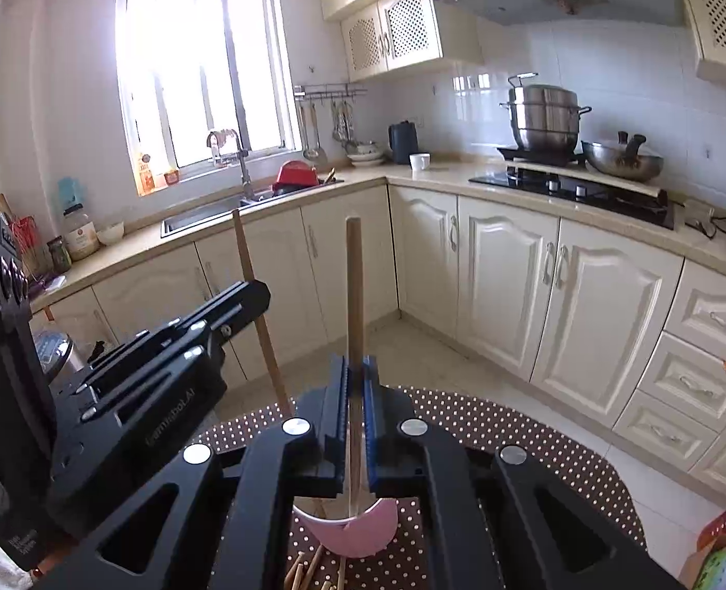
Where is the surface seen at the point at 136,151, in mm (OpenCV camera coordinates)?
(-1120, -703, 1166)

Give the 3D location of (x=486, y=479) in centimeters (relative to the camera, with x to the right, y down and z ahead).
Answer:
(3.0, 4.5, 6.4)

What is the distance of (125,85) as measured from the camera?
3.258ft

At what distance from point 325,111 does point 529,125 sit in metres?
1.188

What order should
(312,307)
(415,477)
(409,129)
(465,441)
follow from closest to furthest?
(415,477) → (465,441) → (312,307) → (409,129)

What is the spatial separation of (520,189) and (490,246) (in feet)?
0.754

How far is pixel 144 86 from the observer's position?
1.085 m

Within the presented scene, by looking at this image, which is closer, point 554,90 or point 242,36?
point 554,90

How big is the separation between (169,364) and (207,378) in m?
0.018

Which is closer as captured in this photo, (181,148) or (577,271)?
(577,271)

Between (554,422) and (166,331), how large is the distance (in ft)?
4.146

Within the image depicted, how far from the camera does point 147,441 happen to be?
0.225 feet

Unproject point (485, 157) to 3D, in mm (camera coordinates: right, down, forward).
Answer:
(663, -731, 1521)

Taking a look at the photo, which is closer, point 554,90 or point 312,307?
point 554,90

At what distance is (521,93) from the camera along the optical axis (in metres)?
0.867

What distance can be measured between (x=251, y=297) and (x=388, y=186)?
1.327 metres

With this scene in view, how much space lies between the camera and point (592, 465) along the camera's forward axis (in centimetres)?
24.1

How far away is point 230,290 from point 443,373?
129.0cm

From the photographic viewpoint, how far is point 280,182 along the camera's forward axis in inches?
52.81

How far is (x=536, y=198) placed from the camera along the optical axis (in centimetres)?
82.5

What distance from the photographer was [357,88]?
167.7cm

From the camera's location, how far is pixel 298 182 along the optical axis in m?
1.357

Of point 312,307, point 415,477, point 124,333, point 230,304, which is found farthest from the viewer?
point 312,307
